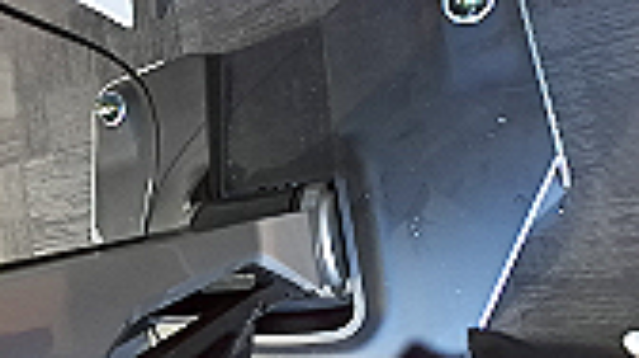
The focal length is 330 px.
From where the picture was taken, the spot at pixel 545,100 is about 0.346 m away.
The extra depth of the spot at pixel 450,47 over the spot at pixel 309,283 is 0.066 m.
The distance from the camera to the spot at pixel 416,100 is 0.393 m.
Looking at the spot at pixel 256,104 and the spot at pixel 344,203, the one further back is the spot at pixel 256,104.
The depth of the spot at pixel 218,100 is 0.492 m.
